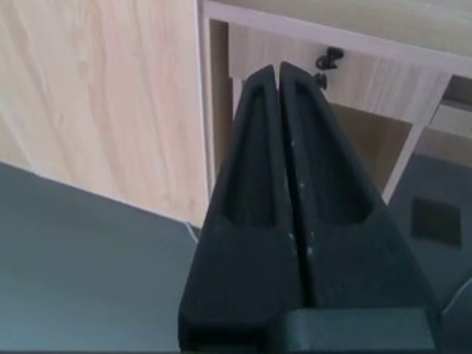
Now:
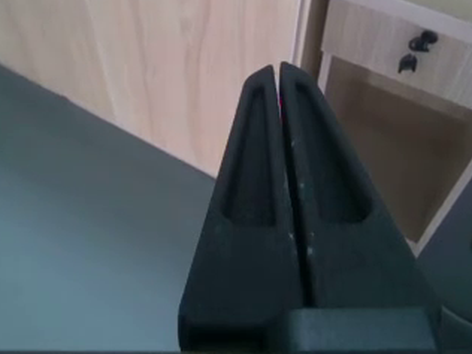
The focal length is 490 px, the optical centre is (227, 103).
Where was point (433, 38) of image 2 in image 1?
[339, 54]
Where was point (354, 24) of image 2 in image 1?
[258, 48]
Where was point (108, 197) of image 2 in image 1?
[35, 254]
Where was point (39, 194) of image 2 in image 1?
out of view
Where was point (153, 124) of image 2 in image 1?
[71, 169]
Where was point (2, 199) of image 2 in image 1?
out of view
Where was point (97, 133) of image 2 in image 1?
[14, 185]
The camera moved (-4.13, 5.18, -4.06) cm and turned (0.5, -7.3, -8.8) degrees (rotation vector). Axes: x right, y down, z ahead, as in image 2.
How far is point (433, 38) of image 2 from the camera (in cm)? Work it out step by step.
Same point in image 1: (339, 54)
Lens distortion: small
With the camera's turn undone = (339, 54) rotated by (-0.5, 7.3, 8.8) degrees = (413, 80)
Parallax in y = 80 - 38 = 42 px
Pixels from centre = 80 - 103 = -23 px
Depth = (focal length · move down - pixels from centre · move ahead) / parallax = (490 · 5.18 - (-23) · (-4.06)) / 42 = (2538.2 - 93.38) / 42 = 2444.82 / 42 = 58.2 cm
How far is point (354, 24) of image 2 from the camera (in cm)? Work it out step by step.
Same point in image 1: (258, 48)
Lens distortion: small
With the camera's turn undone = (258, 48) rotated by (-0.5, 7.3, 8.8) degrees = (329, 62)
Parallax in y = 62 - 24 = 38 px
Pixels from centre = 62 - 103 = -41 px
Depth = (focal length · move down - pixels from centre · move ahead) / parallax = (490 · 5.18 - (-41) · (-4.06)) / 38 = (2538.2 - 166.46) / 38 = 2371.74 / 38 = 62.4 cm
